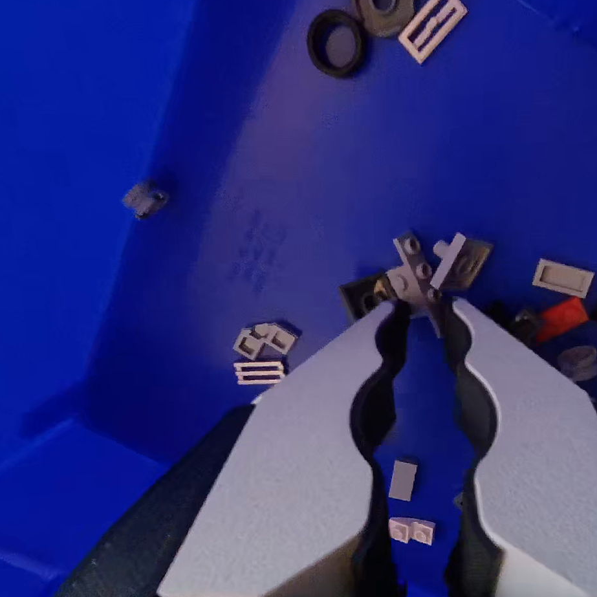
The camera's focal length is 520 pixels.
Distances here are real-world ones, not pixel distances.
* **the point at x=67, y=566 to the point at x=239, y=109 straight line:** 13.9 centimetres
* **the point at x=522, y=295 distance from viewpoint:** 14.4 centimetres
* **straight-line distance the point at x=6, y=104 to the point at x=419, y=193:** 9.2 centimetres
